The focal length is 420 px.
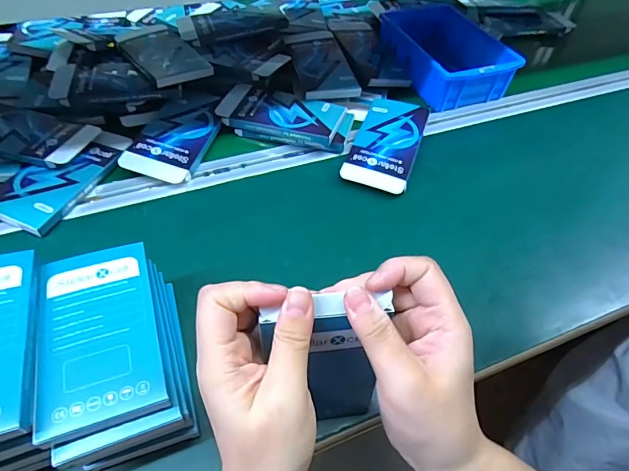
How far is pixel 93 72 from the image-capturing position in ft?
1.72

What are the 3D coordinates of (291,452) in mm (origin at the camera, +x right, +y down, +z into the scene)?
(-11, 105, 201)

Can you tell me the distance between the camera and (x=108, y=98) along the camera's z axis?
0.51 meters

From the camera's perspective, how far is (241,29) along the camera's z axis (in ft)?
1.96

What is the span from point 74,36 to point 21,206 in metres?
0.28

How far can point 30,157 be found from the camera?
0.45 metres

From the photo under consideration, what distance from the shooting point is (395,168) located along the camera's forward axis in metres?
0.48

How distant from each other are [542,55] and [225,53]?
0.88 metres

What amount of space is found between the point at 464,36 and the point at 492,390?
0.65 m

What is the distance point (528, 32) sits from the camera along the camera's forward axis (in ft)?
2.39

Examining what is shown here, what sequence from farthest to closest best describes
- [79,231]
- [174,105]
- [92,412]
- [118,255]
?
[174,105]
[79,231]
[118,255]
[92,412]

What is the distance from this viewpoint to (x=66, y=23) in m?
0.62

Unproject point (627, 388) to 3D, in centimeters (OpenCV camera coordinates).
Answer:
(34.9, 17.1, 46.3)

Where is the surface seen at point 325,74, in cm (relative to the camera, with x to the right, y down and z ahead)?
(1.4, -21.6, 55.8)

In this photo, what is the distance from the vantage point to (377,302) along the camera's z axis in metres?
0.23

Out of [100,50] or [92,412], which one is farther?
[100,50]

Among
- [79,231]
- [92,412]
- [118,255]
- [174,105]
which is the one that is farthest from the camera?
[174,105]

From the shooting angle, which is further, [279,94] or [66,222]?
[279,94]

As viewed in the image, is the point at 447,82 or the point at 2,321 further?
the point at 447,82

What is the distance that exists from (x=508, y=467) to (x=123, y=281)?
0.29 meters

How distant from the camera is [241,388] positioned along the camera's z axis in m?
0.20

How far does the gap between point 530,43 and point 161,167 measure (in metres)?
0.71

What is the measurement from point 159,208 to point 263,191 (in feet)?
0.38
